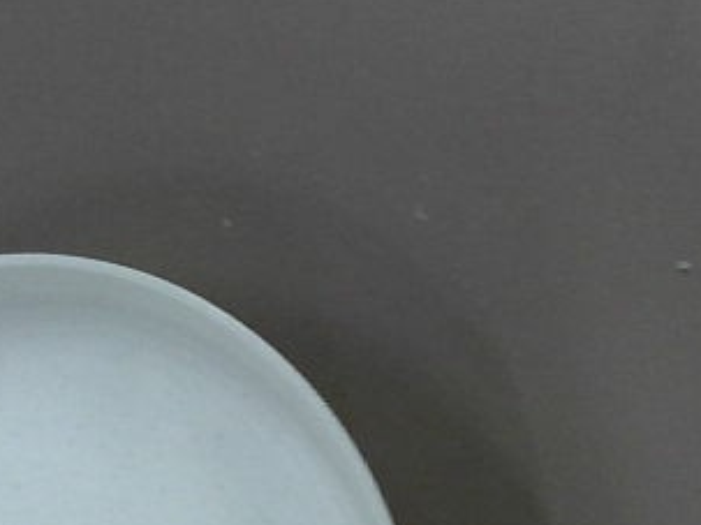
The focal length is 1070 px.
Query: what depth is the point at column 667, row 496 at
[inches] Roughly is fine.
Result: That's 10in.
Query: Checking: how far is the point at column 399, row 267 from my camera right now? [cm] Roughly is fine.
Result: Maybe 28cm.
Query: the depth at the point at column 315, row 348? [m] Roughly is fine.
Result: Approximately 0.28m.
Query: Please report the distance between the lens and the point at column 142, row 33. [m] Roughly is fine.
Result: It's about 0.30m away.
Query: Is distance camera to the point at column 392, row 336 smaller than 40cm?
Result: Yes.
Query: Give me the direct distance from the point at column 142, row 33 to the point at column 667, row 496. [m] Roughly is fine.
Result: About 0.19m.
